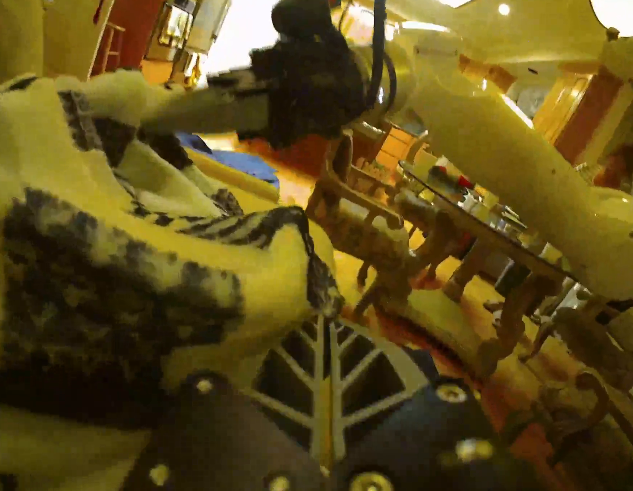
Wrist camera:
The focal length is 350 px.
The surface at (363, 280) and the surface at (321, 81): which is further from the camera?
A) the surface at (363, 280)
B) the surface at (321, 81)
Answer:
A) the surface at (363, 280)
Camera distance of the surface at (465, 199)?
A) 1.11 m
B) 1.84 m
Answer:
B) 1.84 m
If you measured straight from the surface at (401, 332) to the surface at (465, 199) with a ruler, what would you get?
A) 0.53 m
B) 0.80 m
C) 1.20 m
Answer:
B) 0.80 m
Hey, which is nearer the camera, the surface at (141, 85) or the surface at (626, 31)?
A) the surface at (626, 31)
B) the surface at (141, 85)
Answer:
B) the surface at (141, 85)
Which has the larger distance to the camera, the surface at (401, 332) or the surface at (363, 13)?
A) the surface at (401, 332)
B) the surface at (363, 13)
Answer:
B) the surface at (363, 13)
